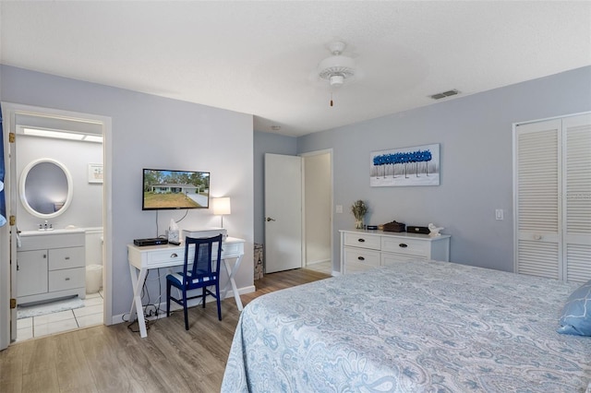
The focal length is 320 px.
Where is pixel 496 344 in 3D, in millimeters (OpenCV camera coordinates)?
(758, 559, 1196)

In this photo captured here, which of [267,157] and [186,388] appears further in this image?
[267,157]

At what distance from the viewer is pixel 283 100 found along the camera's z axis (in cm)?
363

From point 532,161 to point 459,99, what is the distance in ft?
3.37

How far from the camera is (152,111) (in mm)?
3439

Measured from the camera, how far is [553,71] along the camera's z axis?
2.85 metres

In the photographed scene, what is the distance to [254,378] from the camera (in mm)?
1584

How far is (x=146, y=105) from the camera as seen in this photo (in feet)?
11.1

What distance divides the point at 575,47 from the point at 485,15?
1.03m

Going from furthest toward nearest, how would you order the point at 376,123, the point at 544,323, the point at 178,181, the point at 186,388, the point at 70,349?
1. the point at 376,123
2. the point at 178,181
3. the point at 70,349
4. the point at 186,388
5. the point at 544,323

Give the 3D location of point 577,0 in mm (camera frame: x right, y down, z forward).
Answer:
(1631, -1135, 1834)

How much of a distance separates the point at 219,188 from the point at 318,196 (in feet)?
8.35

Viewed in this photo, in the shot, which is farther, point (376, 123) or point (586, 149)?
point (376, 123)

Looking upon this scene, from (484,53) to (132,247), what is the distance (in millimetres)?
3534

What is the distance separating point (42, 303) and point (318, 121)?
4.22 m

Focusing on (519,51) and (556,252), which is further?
(556,252)

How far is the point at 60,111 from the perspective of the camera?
291 centimetres

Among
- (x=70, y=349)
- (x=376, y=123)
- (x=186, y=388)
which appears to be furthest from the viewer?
(x=376, y=123)

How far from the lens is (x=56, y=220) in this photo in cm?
420

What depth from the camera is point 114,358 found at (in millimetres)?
2510

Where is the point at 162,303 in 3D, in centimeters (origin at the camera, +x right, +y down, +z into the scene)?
(-146, 118, 348)

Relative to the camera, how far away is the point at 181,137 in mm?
3650

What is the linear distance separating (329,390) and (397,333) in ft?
1.16
